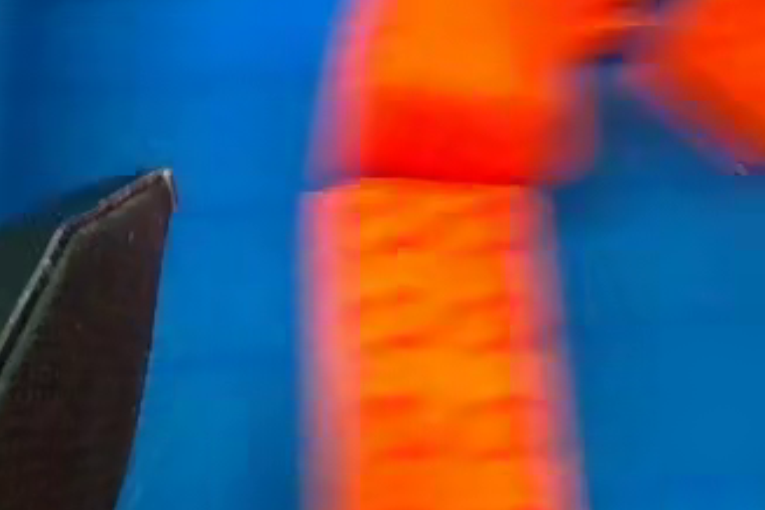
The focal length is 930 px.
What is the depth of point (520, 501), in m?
0.130
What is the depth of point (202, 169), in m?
0.163
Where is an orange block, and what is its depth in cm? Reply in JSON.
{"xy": [440, 487], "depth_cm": 13.0}
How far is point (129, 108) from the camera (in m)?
0.168
